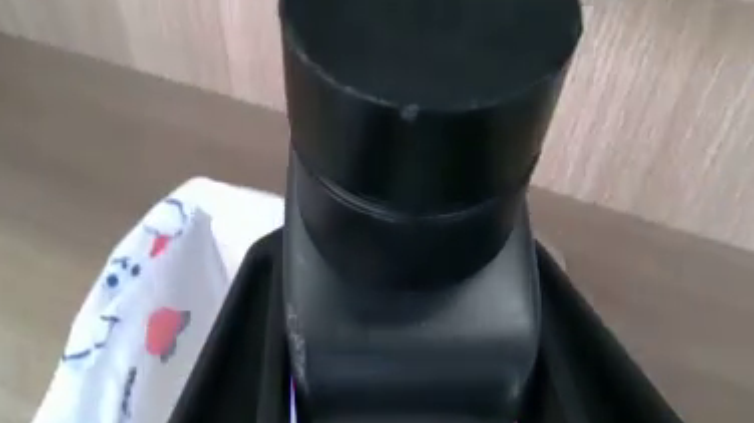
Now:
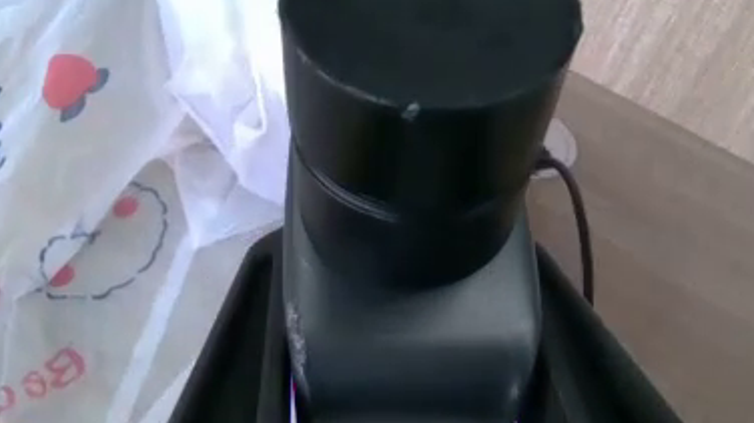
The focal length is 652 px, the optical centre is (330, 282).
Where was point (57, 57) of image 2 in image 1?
[156, 318]
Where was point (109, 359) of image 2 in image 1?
out of view
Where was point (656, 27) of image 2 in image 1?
[601, 150]
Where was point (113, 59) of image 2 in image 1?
[194, 303]
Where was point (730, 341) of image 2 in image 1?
[730, 404]
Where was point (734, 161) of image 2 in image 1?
[689, 239]
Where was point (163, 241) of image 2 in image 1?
out of view
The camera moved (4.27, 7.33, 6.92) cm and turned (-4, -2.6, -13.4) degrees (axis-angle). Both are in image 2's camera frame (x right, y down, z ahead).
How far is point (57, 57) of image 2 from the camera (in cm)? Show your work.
Same point in image 1: (156, 318)
Lens distortion: small
With the camera's turn undone = (156, 318) rotated by (4, 2.6, 13.4) degrees = (189, 235)
Disparity in y = 235 - 57 = 178 px
Pixels from centre = 235 - 282 = -47 px
Depth = (focal length * move down - pixels from centre * move ahead) / disparity = (652 * 7.33 - (-47) * 6.92) / 178 = (4779.16 - (-325.24)) / 178 = 5104.4 / 178 = 28.7 cm
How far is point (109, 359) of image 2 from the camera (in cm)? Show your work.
Same point in image 1: out of view, so can't triangulate
Depth ≈ 28.4 cm
